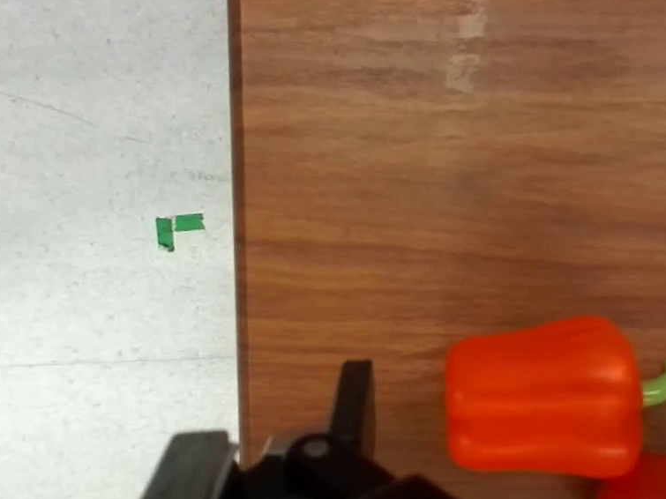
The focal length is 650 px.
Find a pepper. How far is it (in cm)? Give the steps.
Location: (547, 398)
Opposite edges: (445, 387), (662, 401)
Size in the image = √((662 − 445)² + (401 − 387)²) = 217 px
True size ≈ 6.6 cm
Depth = focal length × true size / size in the image = 650 × 6.6 / 217 = 19.8 cm
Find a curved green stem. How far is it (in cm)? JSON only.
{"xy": [661, 387], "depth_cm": 19.5}
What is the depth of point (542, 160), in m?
0.212
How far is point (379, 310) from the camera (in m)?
0.219
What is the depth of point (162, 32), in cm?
89.5
